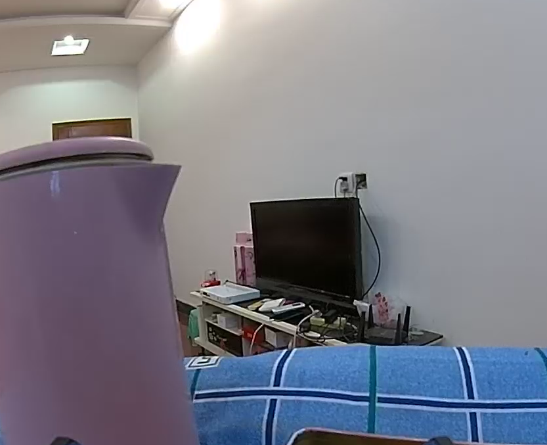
Input: is the tall lilac kettle at pixel (x=79, y=337) further away than 300 mm from cam
Reply YES or NO.
Output: NO
Input: Determine the distance from the tall lilac kettle at pixel (x=79, y=337) to the surface at (x=58, y=302).
Output: 20 mm
Input: At what distance from the camera does the surface at (x=219, y=415) appear?
Output: 297 mm
Input: the camera and the surface at (x=423, y=110) less than 700 mm apart? Reply YES or NO.
Output: NO
Input: At what distance from the camera does the surface at (x=264, y=322) appear?
Output: 1800 mm
